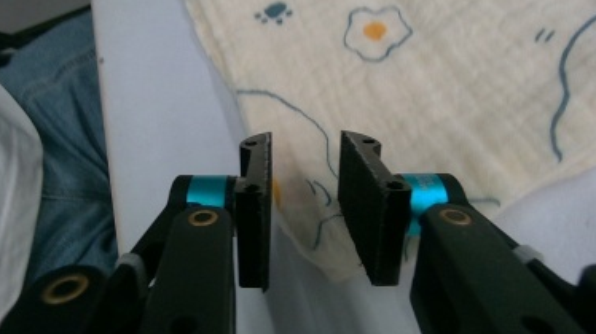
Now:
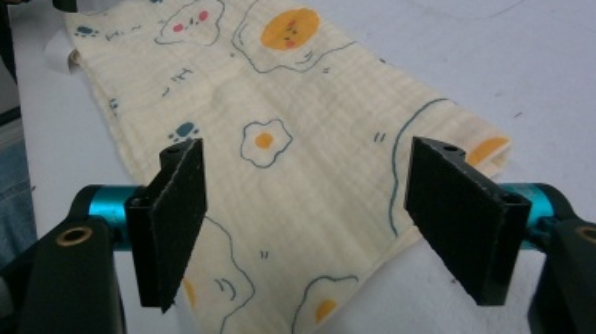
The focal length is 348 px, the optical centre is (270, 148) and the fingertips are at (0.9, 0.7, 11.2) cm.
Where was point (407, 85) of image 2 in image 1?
out of view
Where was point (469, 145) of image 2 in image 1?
out of view
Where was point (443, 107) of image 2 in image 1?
out of view
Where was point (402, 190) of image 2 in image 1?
[575, 104]
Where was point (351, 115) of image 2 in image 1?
[503, 5]
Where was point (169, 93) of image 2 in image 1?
out of view
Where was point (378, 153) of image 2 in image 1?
[539, 56]
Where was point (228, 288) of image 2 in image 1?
[322, 193]
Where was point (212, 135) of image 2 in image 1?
[309, 19]
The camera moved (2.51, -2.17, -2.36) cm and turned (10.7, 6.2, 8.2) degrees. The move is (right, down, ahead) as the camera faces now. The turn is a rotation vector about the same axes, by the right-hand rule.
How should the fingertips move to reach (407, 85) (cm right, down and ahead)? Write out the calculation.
Match in image 1: out of view, so can't triangulate
Depth by eye ~ 15.8 cm
Right of the camera = (x - centre x) * depth / focal length = (407 - 270) * 15.8 / 348 = 6.2 cm
Down from the camera = (y - centre y) * depth / focal length = (85 - 148) * 15.8 / 348 = -2.9 cm
From the fingertips = (right, down, depth) - fingertips = (6.2, -2.9, 15.8) - (0.9, 0.7, 11.2) = (5.3, -3.6, 4.6) cm
Would the fingertips close on that exact spot? no
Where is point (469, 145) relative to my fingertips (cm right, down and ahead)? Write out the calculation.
Match in image 1: out of view, so can't triangulate
Depth by eye ~ 13.6 cm
Right of the camera = (x - centre x) * depth / focal length = (469 - 270) * 13.6 / 348 = 7.8 cm
Down from the camera = (y - centre y) * depth / focal length = (145 - 148) * 13.6 / 348 = -0.1 cm
From the fingertips = (right, down, depth) - fingertips = (7.8, -0.1, 13.6) - (0.9, 0.7, 11.2) = (6.9, -0.8, 2.4) cm
Would the fingertips close on that exact spot? no
